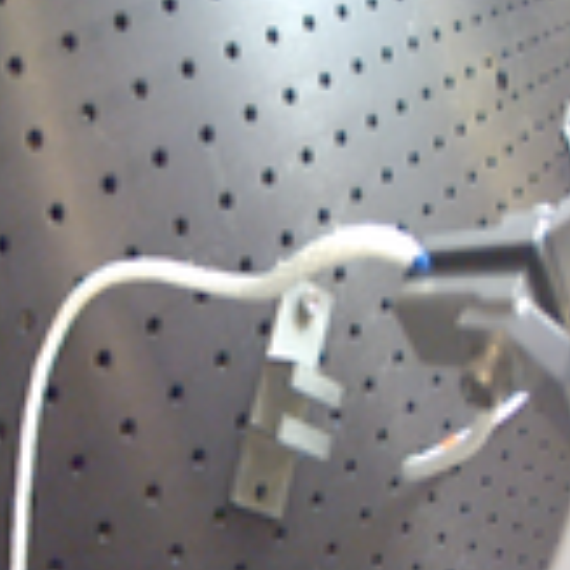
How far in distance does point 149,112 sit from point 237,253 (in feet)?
0.20

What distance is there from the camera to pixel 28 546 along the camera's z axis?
7.70 inches

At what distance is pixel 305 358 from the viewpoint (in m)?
0.26

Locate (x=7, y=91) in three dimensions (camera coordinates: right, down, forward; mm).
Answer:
(-110, -58, 195)

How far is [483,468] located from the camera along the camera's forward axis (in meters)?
0.34

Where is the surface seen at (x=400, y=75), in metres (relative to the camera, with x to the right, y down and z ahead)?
(0.067, -0.092, 0.308)

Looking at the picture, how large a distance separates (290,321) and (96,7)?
0.14 metres

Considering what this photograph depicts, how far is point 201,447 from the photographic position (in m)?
0.24

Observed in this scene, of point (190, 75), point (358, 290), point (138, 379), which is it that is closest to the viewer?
point (138, 379)

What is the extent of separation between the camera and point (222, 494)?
0.798 feet

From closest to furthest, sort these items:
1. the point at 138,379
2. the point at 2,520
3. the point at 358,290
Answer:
the point at 2,520
the point at 138,379
the point at 358,290

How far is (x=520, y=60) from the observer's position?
0.38 metres

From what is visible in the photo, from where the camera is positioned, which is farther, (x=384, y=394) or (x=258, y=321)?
(x=384, y=394)

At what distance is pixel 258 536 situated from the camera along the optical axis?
253 millimetres

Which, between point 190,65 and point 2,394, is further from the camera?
point 190,65

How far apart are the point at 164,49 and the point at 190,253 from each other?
0.228 ft

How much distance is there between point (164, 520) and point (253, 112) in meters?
0.15

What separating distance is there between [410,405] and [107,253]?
0.18 metres

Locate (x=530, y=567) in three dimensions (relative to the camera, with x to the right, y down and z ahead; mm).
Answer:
(192, 166, 379)

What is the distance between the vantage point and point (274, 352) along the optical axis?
0.25 m

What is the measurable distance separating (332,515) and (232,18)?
0.19 metres

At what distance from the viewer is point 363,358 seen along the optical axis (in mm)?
288
